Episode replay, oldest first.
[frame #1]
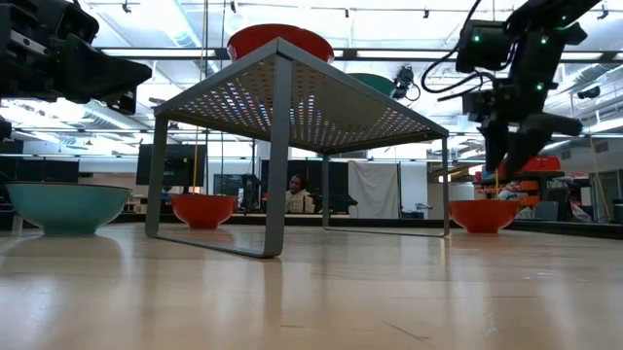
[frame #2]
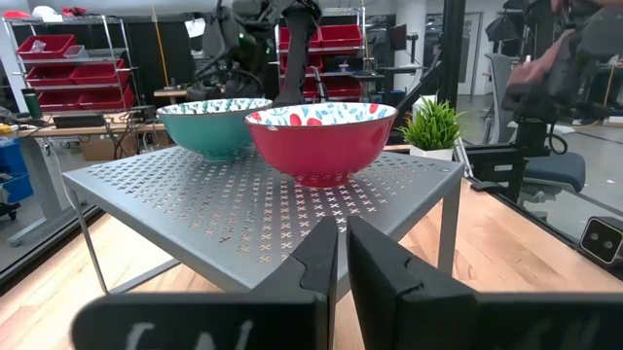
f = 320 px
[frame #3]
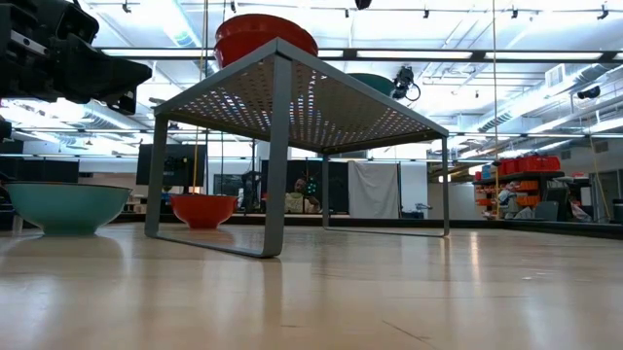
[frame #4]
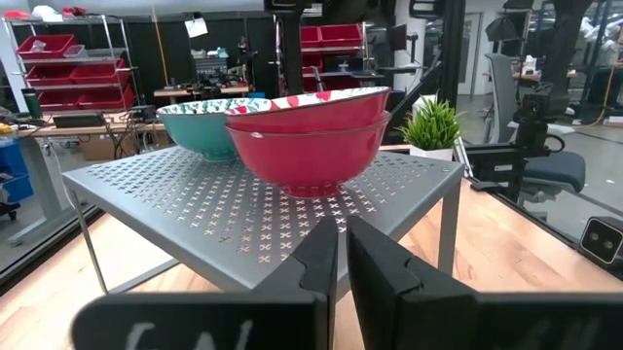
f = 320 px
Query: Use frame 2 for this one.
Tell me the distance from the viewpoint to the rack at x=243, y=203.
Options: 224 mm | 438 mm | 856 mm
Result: 224 mm
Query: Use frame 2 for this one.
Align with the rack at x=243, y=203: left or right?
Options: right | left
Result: left
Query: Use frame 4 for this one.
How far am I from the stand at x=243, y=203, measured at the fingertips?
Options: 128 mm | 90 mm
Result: 128 mm
